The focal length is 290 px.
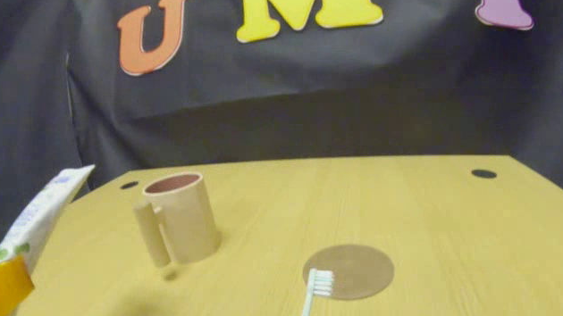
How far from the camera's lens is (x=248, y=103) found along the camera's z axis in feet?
2.391

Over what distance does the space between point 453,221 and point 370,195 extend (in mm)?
157

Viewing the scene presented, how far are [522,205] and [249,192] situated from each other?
49.3 cm

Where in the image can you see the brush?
[307,311]

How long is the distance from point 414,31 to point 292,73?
1.009ft

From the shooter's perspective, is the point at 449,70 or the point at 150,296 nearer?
the point at 150,296

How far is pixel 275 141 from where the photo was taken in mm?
745

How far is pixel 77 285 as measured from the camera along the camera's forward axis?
27.9cm

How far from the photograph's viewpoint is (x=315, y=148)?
718 mm

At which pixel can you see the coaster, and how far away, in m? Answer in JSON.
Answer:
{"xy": [348, 271], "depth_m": 0.265}

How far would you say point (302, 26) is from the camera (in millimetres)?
631

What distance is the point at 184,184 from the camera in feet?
1.125

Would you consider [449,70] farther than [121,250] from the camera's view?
Yes

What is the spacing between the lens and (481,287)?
196 millimetres

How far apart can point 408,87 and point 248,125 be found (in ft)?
1.352

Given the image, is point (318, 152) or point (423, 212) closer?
point (423, 212)

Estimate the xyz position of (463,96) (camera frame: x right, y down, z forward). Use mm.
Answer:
(406, -178, 548)

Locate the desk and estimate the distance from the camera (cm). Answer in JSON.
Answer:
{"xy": [499, 303], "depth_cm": 16.9}

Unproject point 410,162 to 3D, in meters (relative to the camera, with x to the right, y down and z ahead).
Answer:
(0.293, 0.003, 0.609)

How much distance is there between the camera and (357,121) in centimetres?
65.9
